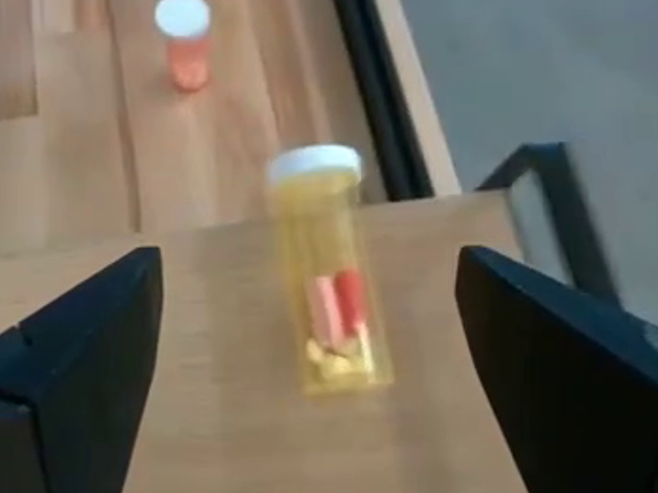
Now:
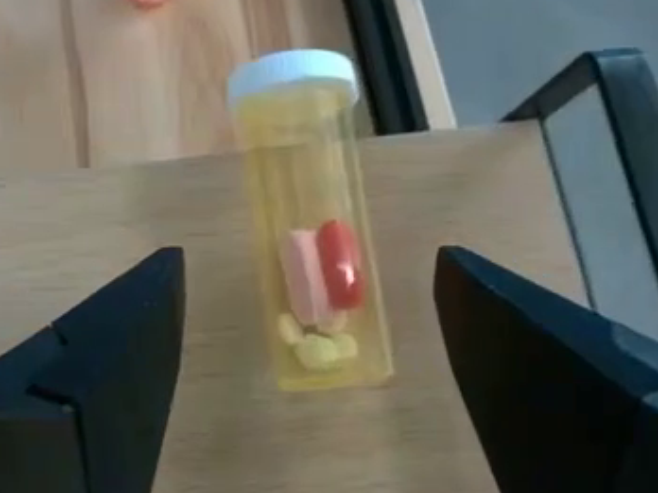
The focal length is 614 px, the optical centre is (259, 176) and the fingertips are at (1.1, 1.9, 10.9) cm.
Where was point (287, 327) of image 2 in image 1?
[312, 350]
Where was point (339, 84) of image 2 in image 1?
[347, 170]
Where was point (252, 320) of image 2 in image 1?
[285, 346]
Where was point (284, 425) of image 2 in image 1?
[310, 425]
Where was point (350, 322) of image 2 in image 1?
[361, 344]
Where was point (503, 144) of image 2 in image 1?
[479, 208]
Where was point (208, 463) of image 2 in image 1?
[249, 457]
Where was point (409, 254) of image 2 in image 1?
[407, 294]
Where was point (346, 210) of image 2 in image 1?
[354, 262]
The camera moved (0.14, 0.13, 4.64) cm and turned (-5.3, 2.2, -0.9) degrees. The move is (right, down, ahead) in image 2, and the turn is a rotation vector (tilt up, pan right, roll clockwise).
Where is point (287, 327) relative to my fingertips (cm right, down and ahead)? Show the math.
Same point in image 1: (312, 350)
Lens distortion: small
With the camera's turn undone = (312, 350) rotated by (5.3, -2.2, 0.9) degrees = (285, 290)
Parallax in y = 290 - 327 = -37 px
Pixels from centre = 290 - 176 = 114 px
Depth = (focal length · move down - pixels from centre · move ahead) / parallax = (614 · 0.13 - 114 · 4.64) / (-37) = (79.82 - 528.96) / (-37) = -449.14 / (-37) = 12.1 cm
Right of the camera = (x - centre x) · depth / focal length = (287 - 259) · 12.1 / 614 = 0.6 cm
Down from the camera = (y - centre y) · depth / focal length = (327 - 176) · 12.1 / 614 = 3.0 cm
From the fingertips = (right, down, depth) - fingertips = (0.6, 3.0, 12.1) - (1.1, 1.9, 10.9) = (-0.5, 1.1, 1.2) cm
Between the fingers? maybe
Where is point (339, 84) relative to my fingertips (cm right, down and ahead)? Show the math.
Same point in image 1: (347, 170)
Lens distortion: small
With the camera's turn undone = (347, 170) rotated by (5.3, -2.2, 0.9) degrees = (324, 114)
Parallax in y = 114 - 84 = 30 px
Pixels from centre = 114 - 176 = -62 px
Depth = (focal length · move down - pixels from centre · move ahead) / parallax = (614 · 0.13 - (-62) · 4.64) / 30 = (79.82 - (-287.68)) / 30 = 367.5 / 30 = 12.2 cm
Right of the camera = (x - centre x) · depth / focal length = (339 - 259) · 12.2 / 614 = 1.6 cm
Down from the camera = (y - centre y) · depth / focal length = (84 - 176) · 12.2 / 614 = -1.8 cm
From the fingertips = (right, down, depth) - fingertips = (1.6, -1.8, 12.2) - (1.1, 1.9, 10.9) = (0.5, -3.7, 1.3) cm
Between the fingers? no
